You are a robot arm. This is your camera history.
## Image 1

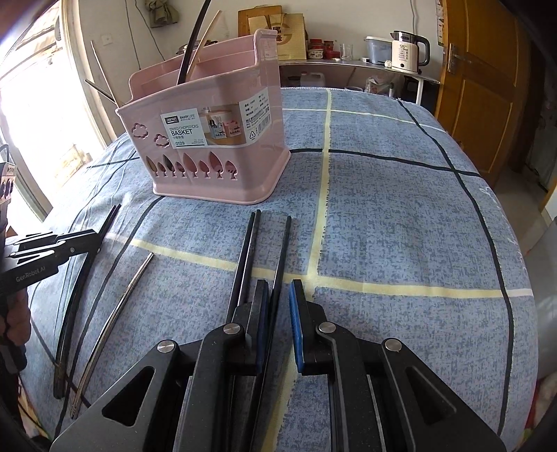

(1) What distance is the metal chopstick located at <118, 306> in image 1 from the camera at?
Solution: 12.7 cm
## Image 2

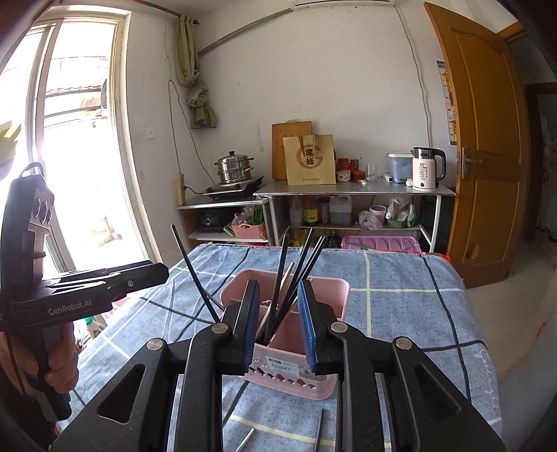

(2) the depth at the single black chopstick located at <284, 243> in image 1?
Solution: 14.8 cm
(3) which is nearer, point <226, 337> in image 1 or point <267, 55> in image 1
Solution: Point <226, 337> in image 1
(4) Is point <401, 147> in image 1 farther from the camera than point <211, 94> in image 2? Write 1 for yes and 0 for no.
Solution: 0
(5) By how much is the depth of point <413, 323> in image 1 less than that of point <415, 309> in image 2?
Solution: 22.1 cm
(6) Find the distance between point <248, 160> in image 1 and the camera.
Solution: 15.6 cm
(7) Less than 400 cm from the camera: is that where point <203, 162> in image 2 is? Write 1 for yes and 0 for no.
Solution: 1
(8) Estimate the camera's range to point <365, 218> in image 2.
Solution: 142.3 cm
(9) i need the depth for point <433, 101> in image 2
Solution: 101.0 cm
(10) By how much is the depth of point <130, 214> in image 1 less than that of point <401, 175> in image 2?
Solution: 96.9 cm
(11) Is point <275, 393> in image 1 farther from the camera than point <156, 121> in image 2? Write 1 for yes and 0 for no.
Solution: 0
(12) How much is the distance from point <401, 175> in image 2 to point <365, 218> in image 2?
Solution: 40.6 cm
